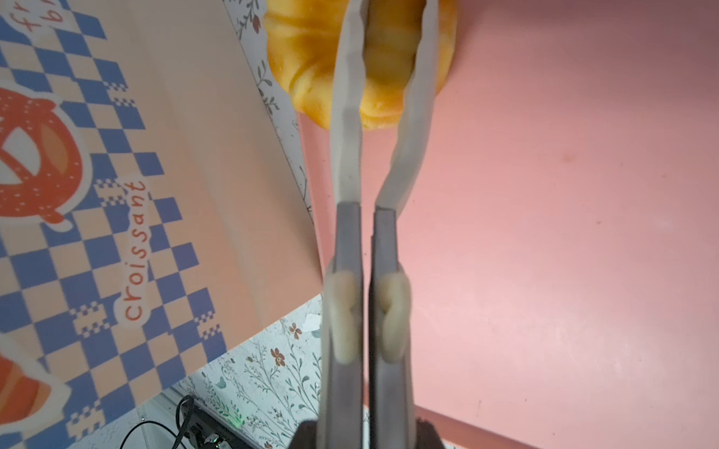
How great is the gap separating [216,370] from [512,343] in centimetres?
36.4

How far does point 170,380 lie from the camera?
16.6 centimetres

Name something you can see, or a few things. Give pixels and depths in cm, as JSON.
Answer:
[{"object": "pink tray", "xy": [638, 203], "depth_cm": 14.9}]

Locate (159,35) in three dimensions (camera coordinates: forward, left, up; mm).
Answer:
(218, 117, 103)

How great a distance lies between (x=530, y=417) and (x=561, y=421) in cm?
1.6

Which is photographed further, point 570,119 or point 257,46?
point 257,46

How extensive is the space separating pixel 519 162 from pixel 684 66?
65 mm

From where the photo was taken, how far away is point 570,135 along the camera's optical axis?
15.9 cm

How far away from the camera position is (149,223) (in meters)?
0.18

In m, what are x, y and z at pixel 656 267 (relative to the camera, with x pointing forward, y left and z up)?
(0.150, -0.127, -0.017)

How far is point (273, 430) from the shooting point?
384 millimetres

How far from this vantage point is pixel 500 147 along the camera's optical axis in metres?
0.18

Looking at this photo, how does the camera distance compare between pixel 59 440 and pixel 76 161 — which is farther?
pixel 76 161

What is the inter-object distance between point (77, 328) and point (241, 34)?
0.22 meters

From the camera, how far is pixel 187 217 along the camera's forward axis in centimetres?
19.4

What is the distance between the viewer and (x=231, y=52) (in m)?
0.27

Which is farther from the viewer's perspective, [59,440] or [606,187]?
[606,187]

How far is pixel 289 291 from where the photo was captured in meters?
0.24
